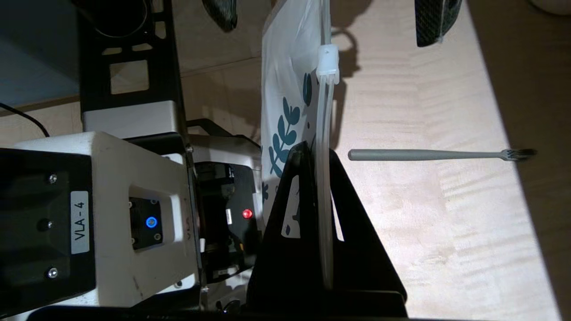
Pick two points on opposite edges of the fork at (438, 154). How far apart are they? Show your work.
Actual size ≈ 17.8 cm
Opposite edges: (348, 154), (534, 154)
Apparent size = 534 - 348 = 186 px
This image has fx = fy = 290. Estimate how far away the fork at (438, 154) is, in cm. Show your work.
Depth = focal length × actual size / apparent size = 290 × 17.8 / 186 = 27.8 cm
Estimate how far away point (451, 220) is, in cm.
27.4
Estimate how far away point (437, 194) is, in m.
0.279
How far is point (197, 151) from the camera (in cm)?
84.9
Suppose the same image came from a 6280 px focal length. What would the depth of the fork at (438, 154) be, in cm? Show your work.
Depth = focal length × actual size / apparent size = 6280 × 17.8 / 186 = 601.0 cm
